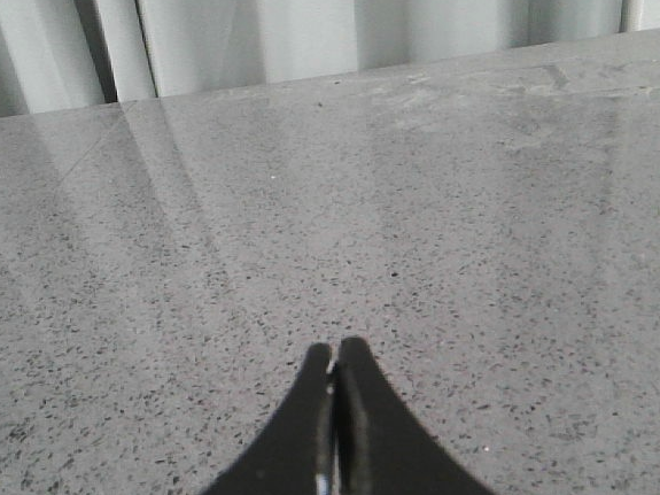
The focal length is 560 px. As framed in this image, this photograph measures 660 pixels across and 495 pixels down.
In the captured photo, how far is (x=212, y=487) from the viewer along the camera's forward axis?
0.068 meters

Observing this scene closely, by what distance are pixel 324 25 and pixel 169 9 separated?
16.4 centimetres

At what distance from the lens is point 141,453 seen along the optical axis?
202 mm

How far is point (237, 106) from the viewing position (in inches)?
22.37

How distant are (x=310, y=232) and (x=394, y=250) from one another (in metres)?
0.054

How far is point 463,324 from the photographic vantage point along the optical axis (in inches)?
9.39

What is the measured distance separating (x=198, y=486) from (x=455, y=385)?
95 mm

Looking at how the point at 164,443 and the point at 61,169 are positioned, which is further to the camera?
the point at 61,169

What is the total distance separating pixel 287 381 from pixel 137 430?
0.057 meters

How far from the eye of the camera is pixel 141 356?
247 millimetres

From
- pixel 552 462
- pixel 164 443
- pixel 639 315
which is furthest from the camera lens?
pixel 639 315

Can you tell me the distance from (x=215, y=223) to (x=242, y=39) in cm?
34.5

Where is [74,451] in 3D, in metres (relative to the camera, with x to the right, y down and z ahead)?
(-0.091, 0.073, 0.206)

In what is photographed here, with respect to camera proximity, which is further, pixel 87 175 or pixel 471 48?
pixel 471 48

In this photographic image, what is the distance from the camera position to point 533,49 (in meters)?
0.610

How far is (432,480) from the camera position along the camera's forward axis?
68mm

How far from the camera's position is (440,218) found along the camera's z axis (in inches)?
12.51

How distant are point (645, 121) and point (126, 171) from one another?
0.389m

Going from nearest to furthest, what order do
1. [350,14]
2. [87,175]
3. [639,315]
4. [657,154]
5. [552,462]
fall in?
[552,462] < [639,315] < [657,154] < [87,175] < [350,14]

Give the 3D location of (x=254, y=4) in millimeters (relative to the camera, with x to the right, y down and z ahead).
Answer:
(-81, -260, 600)

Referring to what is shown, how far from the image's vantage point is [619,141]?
0.375 metres

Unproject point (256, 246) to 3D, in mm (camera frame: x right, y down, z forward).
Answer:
(-41, -1, 317)

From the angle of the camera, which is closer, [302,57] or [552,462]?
[552,462]
